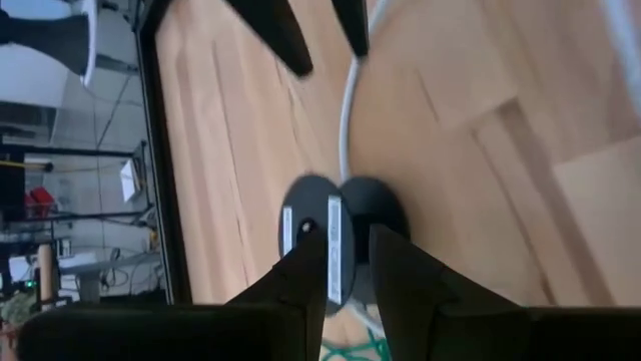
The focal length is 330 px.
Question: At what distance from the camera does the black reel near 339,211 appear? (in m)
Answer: It's roughly 0.136 meters from the lens.

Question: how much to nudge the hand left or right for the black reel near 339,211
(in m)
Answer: 0.004 meters to the left.

